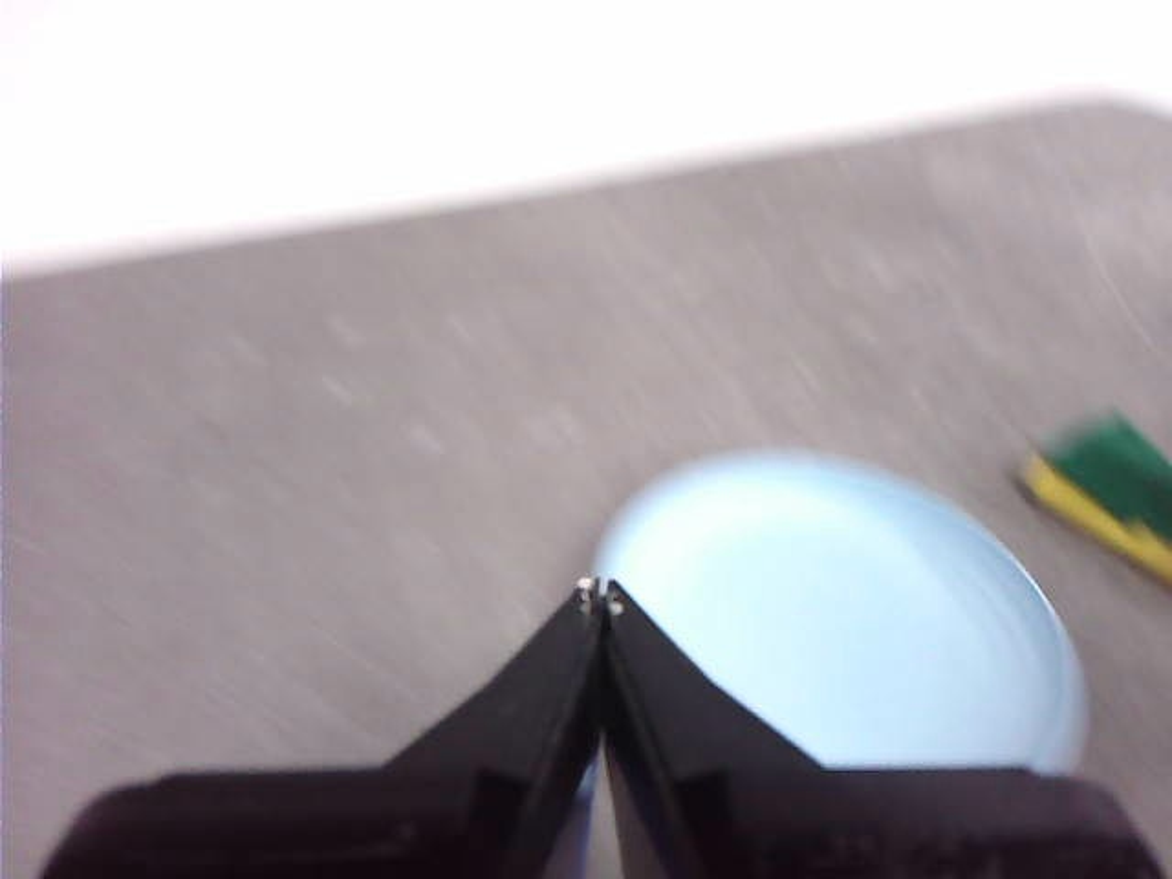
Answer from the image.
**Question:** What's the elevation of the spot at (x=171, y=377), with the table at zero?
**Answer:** 0.0 cm.

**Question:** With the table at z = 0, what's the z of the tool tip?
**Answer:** 20.9 cm.

